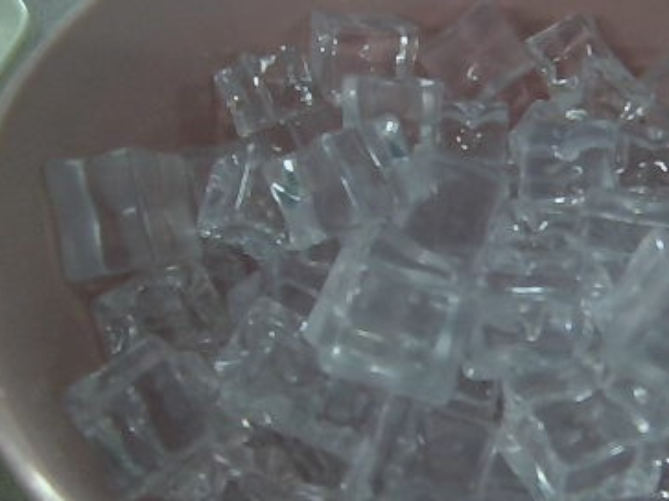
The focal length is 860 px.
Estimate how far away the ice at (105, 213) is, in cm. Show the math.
Physical size: about 3.0 cm
Edge pixels: (57, 222), (195, 198)
Size in the image = sqrt((195 - 57)^2 + (222 - 198)^2) = 140 px
Depth = focal length * physical size / size in the image = 860 * 3.0 / 140 = 18.4 cm
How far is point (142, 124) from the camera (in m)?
0.194
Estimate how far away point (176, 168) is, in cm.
19.0
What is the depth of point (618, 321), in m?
0.168
